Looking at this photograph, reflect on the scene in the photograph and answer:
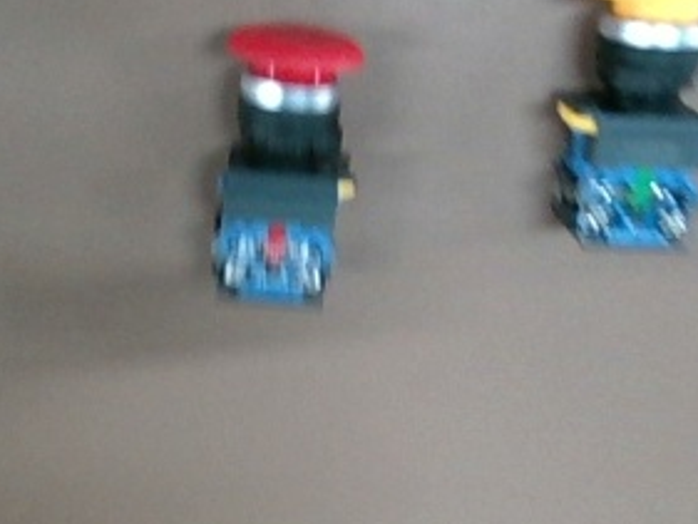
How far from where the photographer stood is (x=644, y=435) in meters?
0.344

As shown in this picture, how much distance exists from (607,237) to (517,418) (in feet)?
0.269

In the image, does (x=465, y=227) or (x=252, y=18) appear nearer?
(x=252, y=18)

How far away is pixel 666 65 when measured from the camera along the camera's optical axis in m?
0.268

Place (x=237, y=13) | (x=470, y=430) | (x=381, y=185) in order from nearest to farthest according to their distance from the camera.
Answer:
(x=237, y=13)
(x=381, y=185)
(x=470, y=430)

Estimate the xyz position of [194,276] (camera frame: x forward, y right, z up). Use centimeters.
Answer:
(30.9, -5.0, -0.5)

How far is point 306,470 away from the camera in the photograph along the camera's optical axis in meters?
0.338

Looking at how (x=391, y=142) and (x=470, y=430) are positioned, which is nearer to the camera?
(x=391, y=142)

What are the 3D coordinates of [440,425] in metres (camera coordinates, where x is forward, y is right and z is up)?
(0.336, 0.031, -0.056)

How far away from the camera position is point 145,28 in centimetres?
27.9

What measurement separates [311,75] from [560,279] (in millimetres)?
112

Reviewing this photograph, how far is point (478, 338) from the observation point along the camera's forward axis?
1.067 feet

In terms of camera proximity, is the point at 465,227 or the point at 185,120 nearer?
the point at 185,120

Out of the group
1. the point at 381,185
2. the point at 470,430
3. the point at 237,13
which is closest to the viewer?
the point at 237,13

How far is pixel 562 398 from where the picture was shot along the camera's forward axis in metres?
0.336

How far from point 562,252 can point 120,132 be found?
14.6 centimetres

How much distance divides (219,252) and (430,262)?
0.074 m

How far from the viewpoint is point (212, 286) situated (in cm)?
31.1

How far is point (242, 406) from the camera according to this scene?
0.326m

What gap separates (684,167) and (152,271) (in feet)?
0.534

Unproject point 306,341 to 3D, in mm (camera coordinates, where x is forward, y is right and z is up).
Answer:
(320, -15, -26)

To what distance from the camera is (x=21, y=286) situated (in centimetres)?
30.4

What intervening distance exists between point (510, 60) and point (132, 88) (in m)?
0.114
